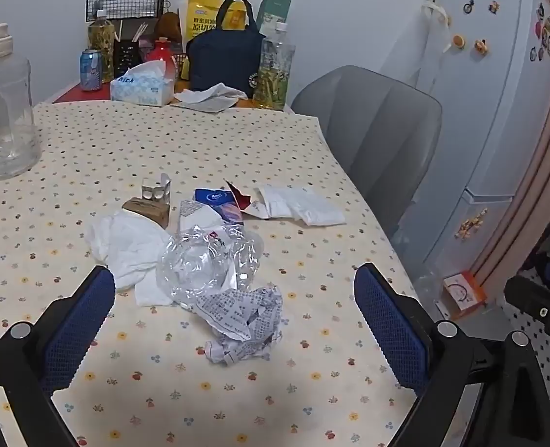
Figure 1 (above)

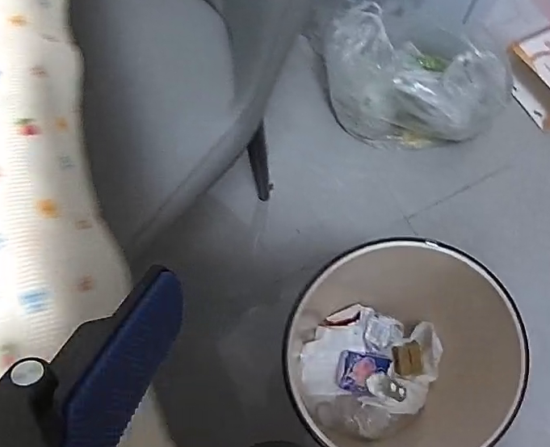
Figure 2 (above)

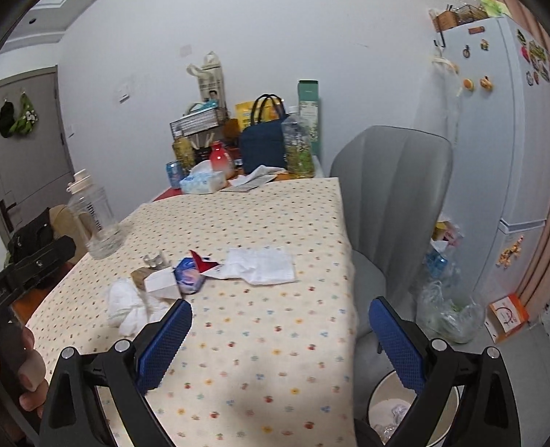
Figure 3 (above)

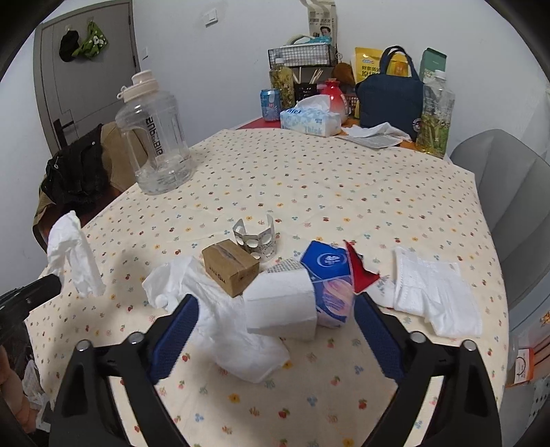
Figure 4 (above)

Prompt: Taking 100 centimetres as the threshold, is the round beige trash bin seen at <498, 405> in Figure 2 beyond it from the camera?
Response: No.

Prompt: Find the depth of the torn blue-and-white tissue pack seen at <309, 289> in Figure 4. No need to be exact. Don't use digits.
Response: Fourteen centimetres.

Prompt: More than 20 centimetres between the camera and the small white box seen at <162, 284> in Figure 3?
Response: Yes.

